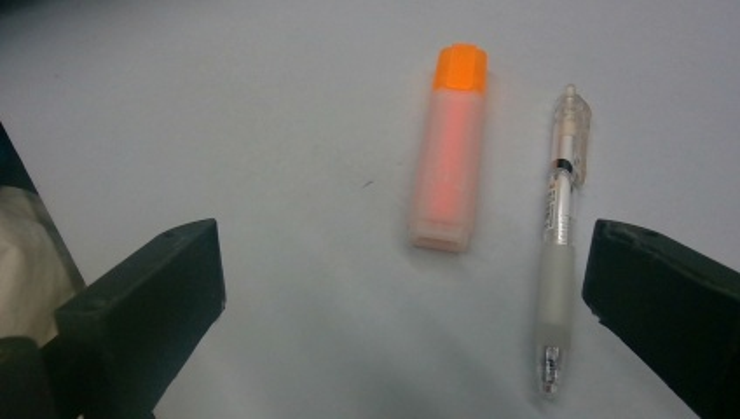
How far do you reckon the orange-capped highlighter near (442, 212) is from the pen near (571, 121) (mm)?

The orange-capped highlighter near (442, 212) and the pen near (571, 121) are 88 mm apart.

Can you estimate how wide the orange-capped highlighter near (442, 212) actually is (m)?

Side to side, the width of the orange-capped highlighter near (442, 212) is about 0.024 m.

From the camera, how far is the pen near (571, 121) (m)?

The estimated depth of the pen near (571, 121) from the camera is 0.181 m.

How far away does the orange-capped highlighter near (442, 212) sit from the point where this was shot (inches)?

The depth of the orange-capped highlighter near (442, 212) is 5.8 in.

